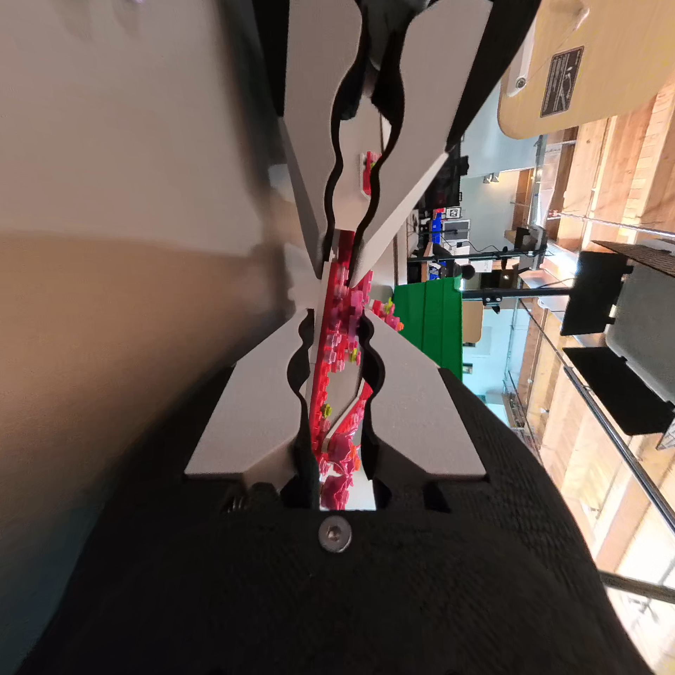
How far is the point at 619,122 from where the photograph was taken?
3953 millimetres

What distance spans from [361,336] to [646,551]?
231.30 inches

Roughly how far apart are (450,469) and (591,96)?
626mm

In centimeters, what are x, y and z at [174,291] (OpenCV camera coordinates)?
(-4.8, -1.3, 8.4)

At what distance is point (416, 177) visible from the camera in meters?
0.11

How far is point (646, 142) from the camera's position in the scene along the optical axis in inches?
151.40

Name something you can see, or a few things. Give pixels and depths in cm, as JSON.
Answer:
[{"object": "green bin", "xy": [427, 321], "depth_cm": 41.1}]

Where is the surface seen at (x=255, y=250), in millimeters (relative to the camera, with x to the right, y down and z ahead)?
(-35, -37, 119)

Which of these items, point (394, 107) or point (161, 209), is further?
point (394, 107)

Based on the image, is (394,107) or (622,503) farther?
(622,503)

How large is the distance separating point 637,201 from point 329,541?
6125 mm

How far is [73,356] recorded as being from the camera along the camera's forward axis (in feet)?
0.20

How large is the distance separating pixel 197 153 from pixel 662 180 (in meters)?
5.08

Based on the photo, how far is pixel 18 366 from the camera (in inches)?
2.09

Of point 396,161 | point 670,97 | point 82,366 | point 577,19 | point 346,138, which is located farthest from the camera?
point 670,97

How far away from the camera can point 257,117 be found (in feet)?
0.39

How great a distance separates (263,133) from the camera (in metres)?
0.12

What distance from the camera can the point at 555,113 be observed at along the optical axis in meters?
0.43
